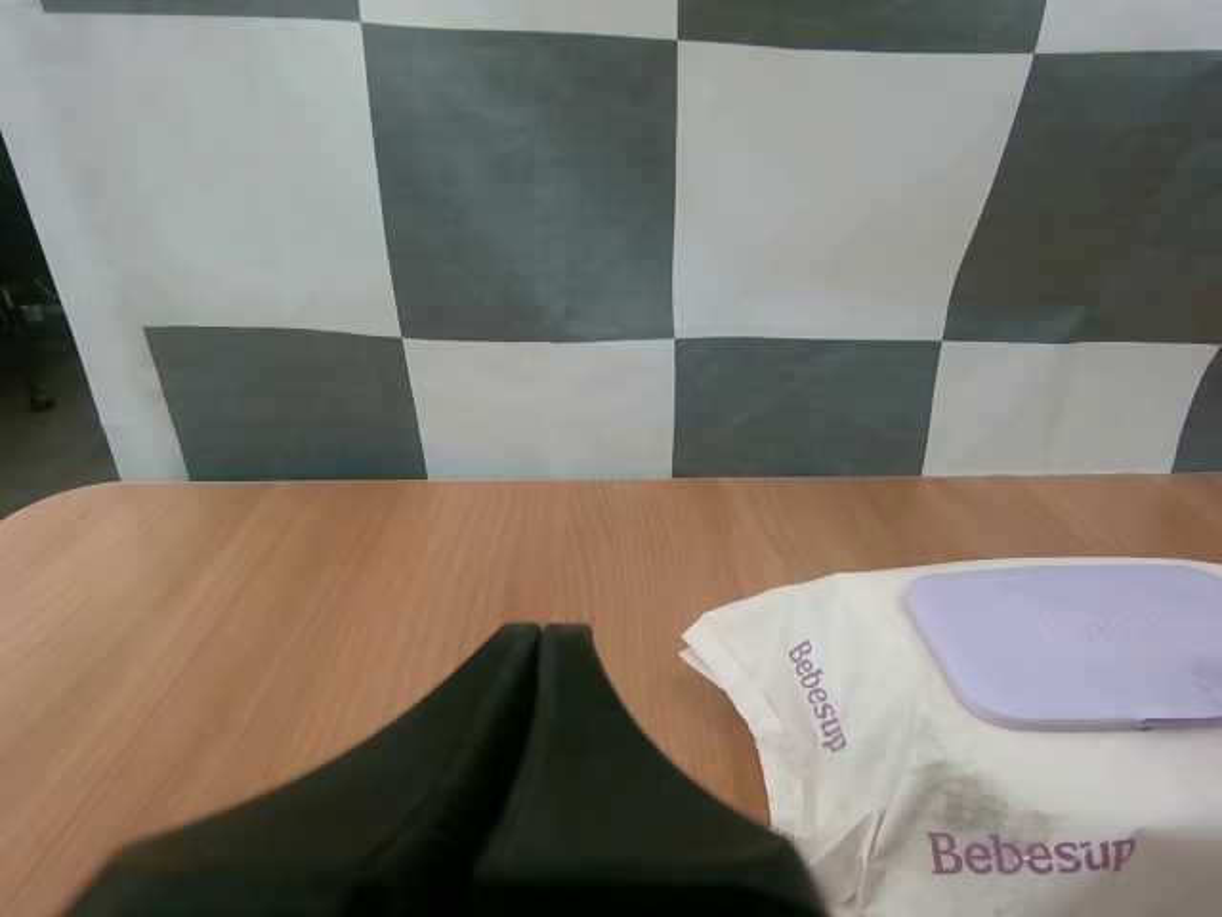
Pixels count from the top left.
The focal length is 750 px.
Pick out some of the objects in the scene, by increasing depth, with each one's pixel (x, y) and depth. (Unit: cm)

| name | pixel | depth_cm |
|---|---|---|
| white wet wipes pack | [898, 799] | 19.7 |
| checkered cloth | [281, 237] | 39.7 |

